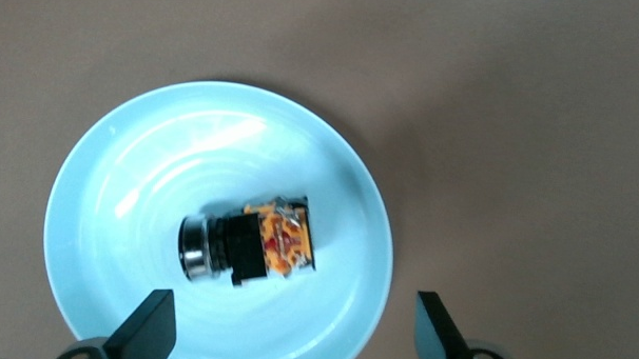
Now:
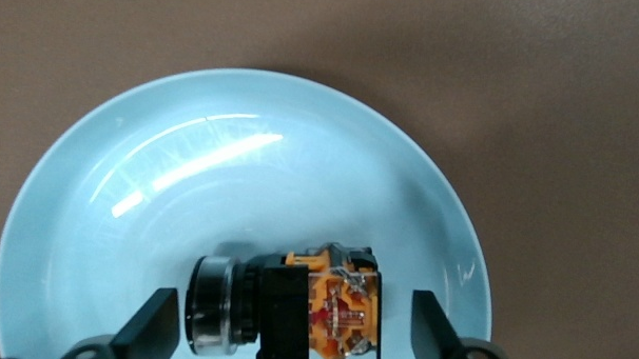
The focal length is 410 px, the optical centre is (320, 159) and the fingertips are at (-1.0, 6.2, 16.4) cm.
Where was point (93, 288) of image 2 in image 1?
[113, 252]
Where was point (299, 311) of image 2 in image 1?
[255, 242]
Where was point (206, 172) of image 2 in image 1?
[182, 157]
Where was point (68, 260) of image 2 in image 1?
[92, 234]
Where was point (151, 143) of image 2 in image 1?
[139, 142]
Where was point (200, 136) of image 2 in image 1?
[174, 132]
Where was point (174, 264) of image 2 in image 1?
[169, 226]
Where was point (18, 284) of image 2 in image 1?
[61, 255]
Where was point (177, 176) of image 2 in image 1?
[162, 163]
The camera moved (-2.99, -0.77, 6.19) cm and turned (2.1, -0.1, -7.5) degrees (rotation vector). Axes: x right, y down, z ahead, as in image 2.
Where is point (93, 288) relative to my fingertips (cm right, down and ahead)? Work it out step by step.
Same point in image 1: (113, 252)
Lens distortion: small
Without the rotation = (113, 252) rotated by (-2.1, 0.1, 7.5) degrees = (101, 240)
Disparity in y = 240 - 288 = -48 px
Pixels from centre = 240 - 159 = 81 px
Depth = (focal length * move down - pixels from centre * move ahead) / disparity = (410 * (-0.77) - 81 * 6.19) / (-48) = (-315.7 - 501.39) / (-48) = -817.09 / (-48) = 17.0 cm
Right of the camera: about -9.5 cm
Down from the camera: about 5.5 cm
From the fingertips = (right, down, depth) - fingertips = (-9.5, 5.5, 17.0) - (-1.0, 6.2, 16.4) = (-8.5, -0.7, 0.6) cm
Between the fingers? no
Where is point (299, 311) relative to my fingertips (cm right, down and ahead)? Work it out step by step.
Same point in image 1: (255, 242)
Lens distortion: small
Without the rotation = (255, 242) rotated by (-2.1, 0.1, 7.5) degrees = (244, 248)
Disparity in y = 248 - 311 = -63 px
Pixels from centre = 248 - 159 = 89 px
Depth = (focal length * move down - pixels from centre * move ahead) / disparity = (410 * (-0.77) - 89 * 6.19) / (-63) = (-315.7 - 550.91) / (-63) = -866.61 / (-63) = 13.8 cm
Right of the camera = (x - centre x) * depth / focal length = (299 - 320) * 13.8 / 410 = -0.7 cm
Down from the camera = (y - centre y) * depth / focal length = (311 - 159) * 13.8 / 410 = 5.1 cm
From the fingertips = (right, down, depth) - fingertips = (-0.7, 5.1, 13.8) - (-1.0, 6.2, 16.4) = (0.3, -1.1, -2.6) cm
Between the fingers? maybe
